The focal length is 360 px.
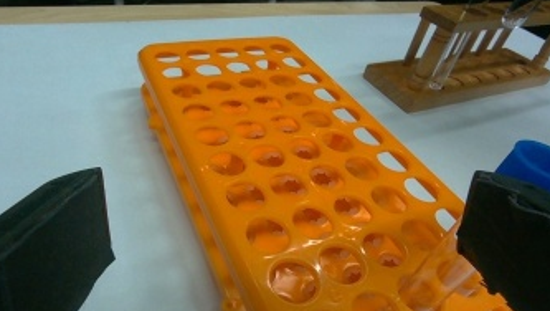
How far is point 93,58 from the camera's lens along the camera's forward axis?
31.8 centimetres

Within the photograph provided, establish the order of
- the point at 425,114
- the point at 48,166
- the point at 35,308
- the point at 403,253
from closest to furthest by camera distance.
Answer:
the point at 35,308 < the point at 403,253 < the point at 48,166 < the point at 425,114

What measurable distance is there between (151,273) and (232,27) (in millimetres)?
323

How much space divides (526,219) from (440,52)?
28.7 centimetres

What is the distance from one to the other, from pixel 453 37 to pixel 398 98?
6.6cm

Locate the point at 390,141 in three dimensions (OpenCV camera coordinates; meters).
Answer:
(0.068, -0.008, 0.217)

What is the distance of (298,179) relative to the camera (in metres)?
0.18

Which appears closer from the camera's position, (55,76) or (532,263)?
(532,263)

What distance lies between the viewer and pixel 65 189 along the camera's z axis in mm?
70

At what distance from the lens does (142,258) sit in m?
0.18

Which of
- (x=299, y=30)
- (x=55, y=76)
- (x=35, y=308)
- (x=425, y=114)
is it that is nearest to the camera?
(x=35, y=308)

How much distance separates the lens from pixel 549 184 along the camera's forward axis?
0.09 meters

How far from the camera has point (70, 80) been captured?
0.941ft

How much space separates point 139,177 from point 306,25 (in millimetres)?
325

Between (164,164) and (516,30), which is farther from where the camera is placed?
(516,30)

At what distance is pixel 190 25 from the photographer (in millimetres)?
405

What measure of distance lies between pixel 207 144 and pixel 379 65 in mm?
245

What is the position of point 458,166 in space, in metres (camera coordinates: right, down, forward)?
(0.146, 0.009, 0.297)

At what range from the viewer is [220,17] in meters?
0.49

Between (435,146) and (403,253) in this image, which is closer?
(403,253)

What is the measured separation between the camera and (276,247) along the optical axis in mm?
149

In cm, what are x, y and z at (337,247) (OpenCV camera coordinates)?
(2.6, 3.9, 15.4)

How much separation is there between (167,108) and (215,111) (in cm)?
2.7
